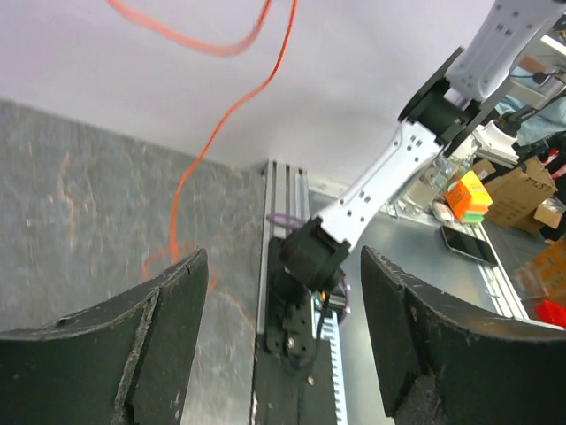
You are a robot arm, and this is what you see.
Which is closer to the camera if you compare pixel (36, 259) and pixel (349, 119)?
Pixel (36, 259)
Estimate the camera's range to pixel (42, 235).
0.453 m
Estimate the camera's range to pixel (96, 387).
0.063 m
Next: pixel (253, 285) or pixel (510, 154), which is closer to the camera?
Pixel (253, 285)
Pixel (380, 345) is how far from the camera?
0.119 m
